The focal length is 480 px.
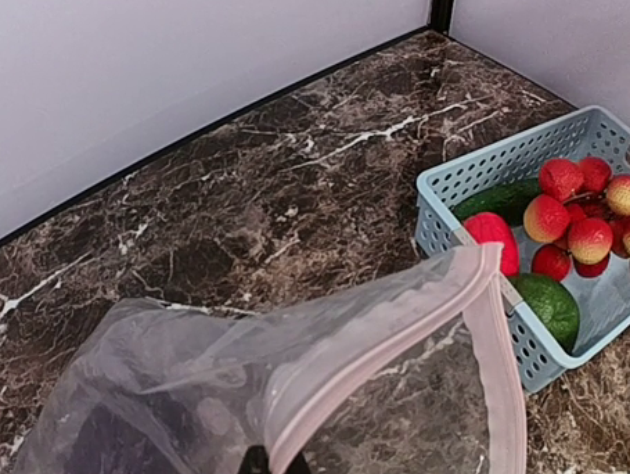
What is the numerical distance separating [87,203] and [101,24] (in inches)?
7.93

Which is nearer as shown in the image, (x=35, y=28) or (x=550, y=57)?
(x=35, y=28)

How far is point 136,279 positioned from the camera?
435mm

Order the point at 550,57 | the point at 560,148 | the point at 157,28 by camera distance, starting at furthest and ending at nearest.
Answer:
the point at 550,57, the point at 560,148, the point at 157,28

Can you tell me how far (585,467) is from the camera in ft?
1.051

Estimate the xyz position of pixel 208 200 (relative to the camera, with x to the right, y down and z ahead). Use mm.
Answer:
(-114, -39, 500)

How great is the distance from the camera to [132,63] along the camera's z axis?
474 millimetres

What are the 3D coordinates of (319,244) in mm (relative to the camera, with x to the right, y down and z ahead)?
(4, 7, 464)

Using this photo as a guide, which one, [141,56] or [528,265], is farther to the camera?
[141,56]

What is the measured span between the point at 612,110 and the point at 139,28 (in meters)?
0.690

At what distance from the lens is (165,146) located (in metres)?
0.580

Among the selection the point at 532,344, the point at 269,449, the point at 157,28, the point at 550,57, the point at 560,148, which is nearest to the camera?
the point at 269,449

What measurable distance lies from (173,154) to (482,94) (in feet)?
1.415

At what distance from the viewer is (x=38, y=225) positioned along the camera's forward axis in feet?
1.561

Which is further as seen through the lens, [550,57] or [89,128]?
[550,57]

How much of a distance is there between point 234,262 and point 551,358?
29.2cm

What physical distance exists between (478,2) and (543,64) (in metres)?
0.158

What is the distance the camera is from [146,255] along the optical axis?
45.2 cm

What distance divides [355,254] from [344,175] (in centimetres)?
10.8

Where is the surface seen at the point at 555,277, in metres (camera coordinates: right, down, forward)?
(0.209, 0.037, 0.377)

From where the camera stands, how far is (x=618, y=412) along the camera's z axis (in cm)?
34.8

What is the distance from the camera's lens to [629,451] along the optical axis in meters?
0.324

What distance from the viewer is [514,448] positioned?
152 mm
